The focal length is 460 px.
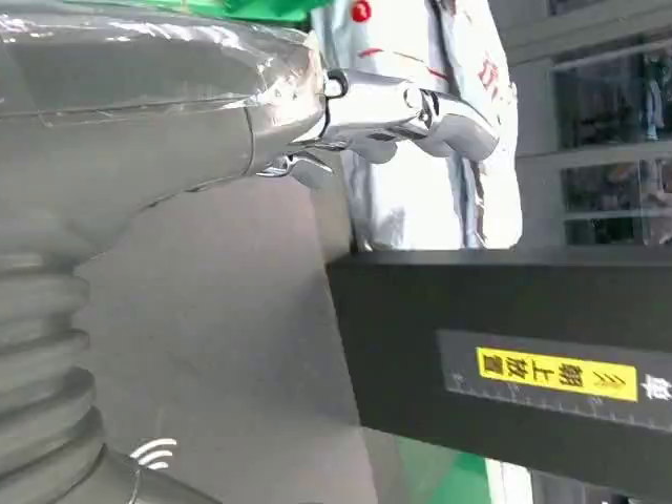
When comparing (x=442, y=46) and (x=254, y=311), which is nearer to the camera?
(x=254, y=311)

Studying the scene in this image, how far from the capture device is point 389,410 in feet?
1.12

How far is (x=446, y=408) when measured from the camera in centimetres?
30.5

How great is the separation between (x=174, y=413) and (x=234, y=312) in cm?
6.4

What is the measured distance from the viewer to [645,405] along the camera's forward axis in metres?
0.22

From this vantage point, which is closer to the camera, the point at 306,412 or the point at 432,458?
the point at 306,412

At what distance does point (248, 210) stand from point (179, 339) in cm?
8.8

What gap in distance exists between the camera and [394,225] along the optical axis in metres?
0.36

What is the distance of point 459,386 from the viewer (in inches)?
11.53

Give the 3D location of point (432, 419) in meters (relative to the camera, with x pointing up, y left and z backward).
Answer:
(-0.119, -0.068, -0.316)

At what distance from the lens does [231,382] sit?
277 mm

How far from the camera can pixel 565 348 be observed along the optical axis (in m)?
0.24

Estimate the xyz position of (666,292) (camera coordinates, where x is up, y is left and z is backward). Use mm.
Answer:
(-19, -157, -202)

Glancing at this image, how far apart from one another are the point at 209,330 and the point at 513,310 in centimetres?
17.5

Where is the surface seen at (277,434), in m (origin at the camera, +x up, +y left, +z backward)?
(-0.120, 0.038, -0.302)

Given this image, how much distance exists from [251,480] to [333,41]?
32.8cm

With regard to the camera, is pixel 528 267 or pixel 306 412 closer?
pixel 528 267

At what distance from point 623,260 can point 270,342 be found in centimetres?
21.2

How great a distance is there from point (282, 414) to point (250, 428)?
0.03m

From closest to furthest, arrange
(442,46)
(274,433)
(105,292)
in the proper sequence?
(105,292) → (274,433) → (442,46)

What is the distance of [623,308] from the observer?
216 millimetres

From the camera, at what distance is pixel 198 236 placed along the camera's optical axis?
0.26 metres

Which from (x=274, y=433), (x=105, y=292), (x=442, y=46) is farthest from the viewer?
(x=442, y=46)
